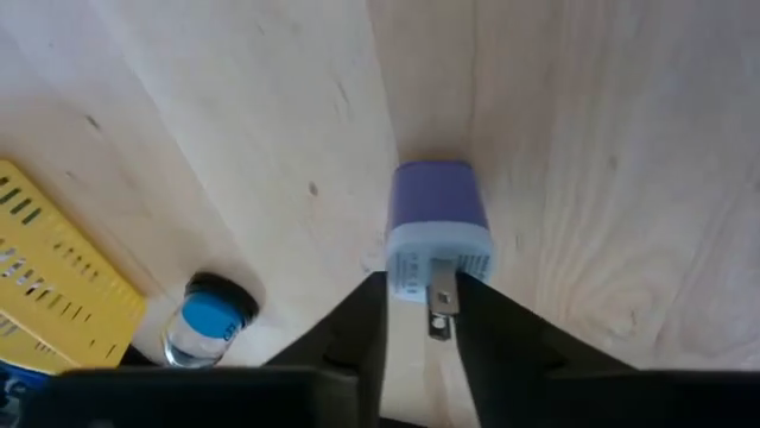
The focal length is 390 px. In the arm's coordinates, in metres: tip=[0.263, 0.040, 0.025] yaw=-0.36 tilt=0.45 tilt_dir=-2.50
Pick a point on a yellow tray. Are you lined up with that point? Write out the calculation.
Yellow tray: at (73, 308)
Spot straight below the gripper: (418, 285)
Gap right in the image ≈ -0.203 m
Gap up in the image ≈ -0.099 m
Image right, in the arm's axes = (cos(yaw), sin(yaw)) = (cos(-0.36), sin(-0.36)) = (0.936, -0.352)
Image up, in the arm's axes = (-sin(yaw), cos(yaw)) = (0.352, 0.936)
Move = gap right × image right + gap up × image up = -0.203 × (0.936, -0.352) + (-0.099) × (0.352, 0.936) = (-0.225, -0.021) m
Goal = tip + move = (0.263, 0.040) + (-0.225, -0.021) = (0.038, 0.019) m
Length of the move = √((-0.225)² + (-0.021)²) = 0.226 m
Lined up (within 0.02 m)? 0.226 ≥ 0.02, so no
